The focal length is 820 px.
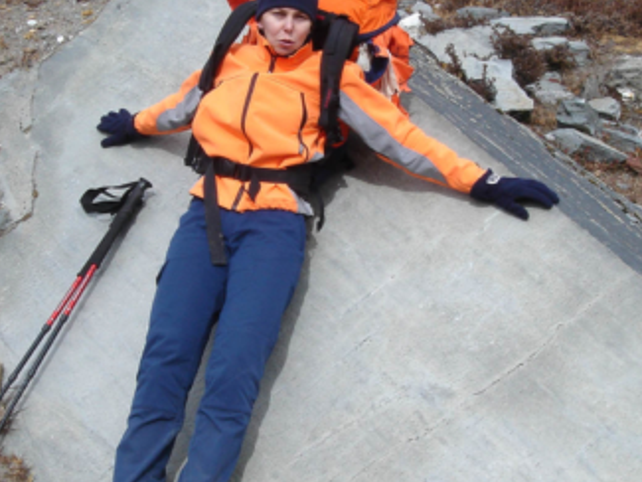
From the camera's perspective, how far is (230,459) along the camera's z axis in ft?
12.1

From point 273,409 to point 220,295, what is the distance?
2.14 ft

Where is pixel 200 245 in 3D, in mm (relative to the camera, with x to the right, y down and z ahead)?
(-629, 27, 4306)

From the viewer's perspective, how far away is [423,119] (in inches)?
219

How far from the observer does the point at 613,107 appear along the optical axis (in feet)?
26.4

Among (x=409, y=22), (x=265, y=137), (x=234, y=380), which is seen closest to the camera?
(x=234, y=380)

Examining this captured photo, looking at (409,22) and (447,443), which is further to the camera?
(409,22)

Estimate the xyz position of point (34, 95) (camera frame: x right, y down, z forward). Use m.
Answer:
(-2.15, -1.09, 6.25)

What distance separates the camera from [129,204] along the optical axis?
5.17 m

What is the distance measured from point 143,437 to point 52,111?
324 centimetres

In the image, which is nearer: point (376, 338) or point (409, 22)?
point (376, 338)

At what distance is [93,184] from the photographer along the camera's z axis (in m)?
5.56

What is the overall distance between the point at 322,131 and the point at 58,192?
79.5 inches

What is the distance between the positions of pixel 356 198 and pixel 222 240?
3.43 ft

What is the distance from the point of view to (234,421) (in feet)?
12.2

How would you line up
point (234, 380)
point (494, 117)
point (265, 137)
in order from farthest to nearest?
point (494, 117)
point (265, 137)
point (234, 380)

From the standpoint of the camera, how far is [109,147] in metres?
5.68

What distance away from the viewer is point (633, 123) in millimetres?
8097

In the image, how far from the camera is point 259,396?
4.28 metres

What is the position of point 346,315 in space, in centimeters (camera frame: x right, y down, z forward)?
(14, 41, 451)

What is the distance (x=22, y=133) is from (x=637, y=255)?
426 cm

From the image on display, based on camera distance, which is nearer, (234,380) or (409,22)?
(234,380)

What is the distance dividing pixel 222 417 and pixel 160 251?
1611 mm
